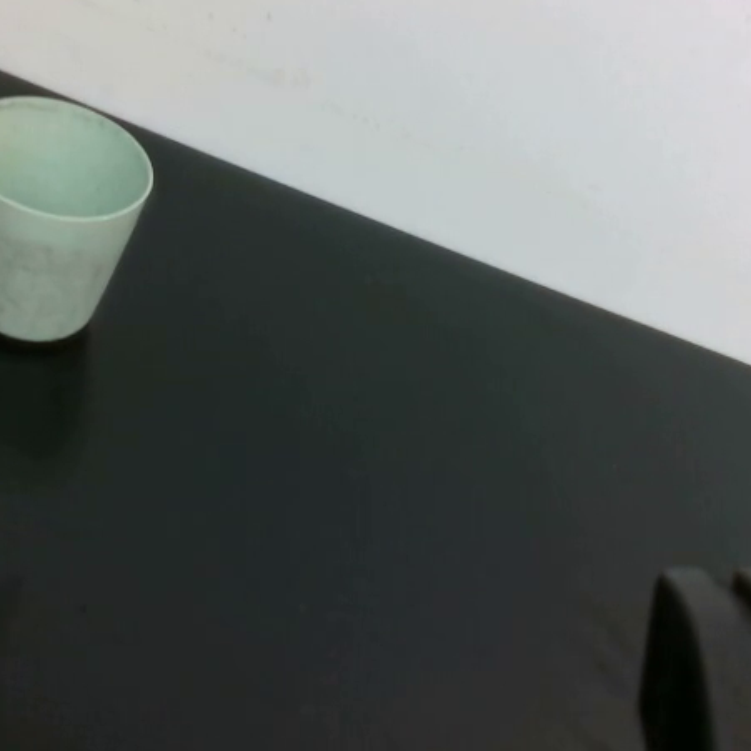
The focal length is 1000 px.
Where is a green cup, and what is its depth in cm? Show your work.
Position in the image: (54, 177)
Opposite edges: (54, 100), (54, 340)
Span in the image = 340 - 100 = 240 px
True span: about 11.0 cm
Depth = focal length * true span / span in the image = 1000 * 11.0 / 240 = 45.8 cm
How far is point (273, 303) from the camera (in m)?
0.558
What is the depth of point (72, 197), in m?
0.481
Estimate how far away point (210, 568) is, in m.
0.424
